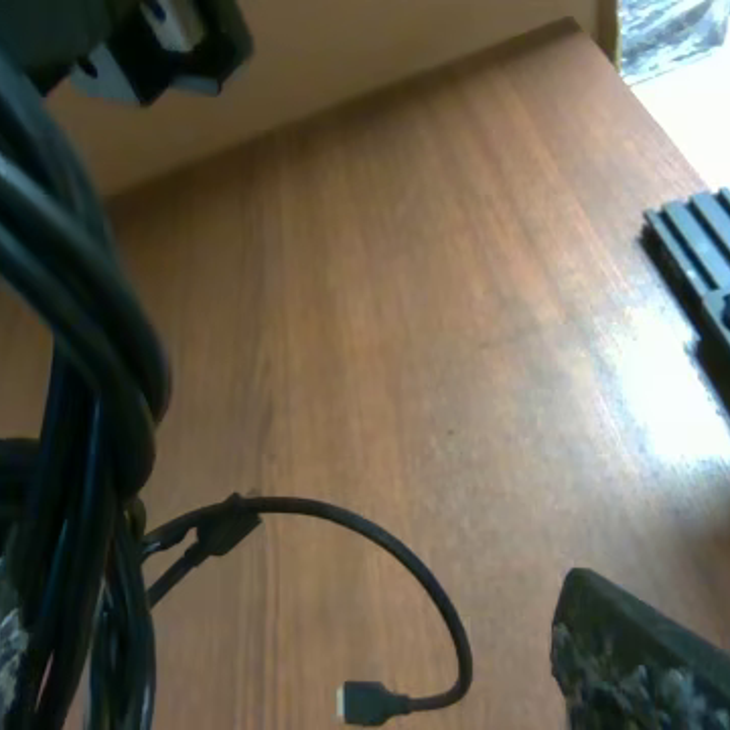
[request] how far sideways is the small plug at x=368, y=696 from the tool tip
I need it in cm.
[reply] 4.1cm right to line up with the small plug at x=368, y=696.
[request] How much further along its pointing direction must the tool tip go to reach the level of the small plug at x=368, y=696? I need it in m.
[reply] Close to 0.193m.
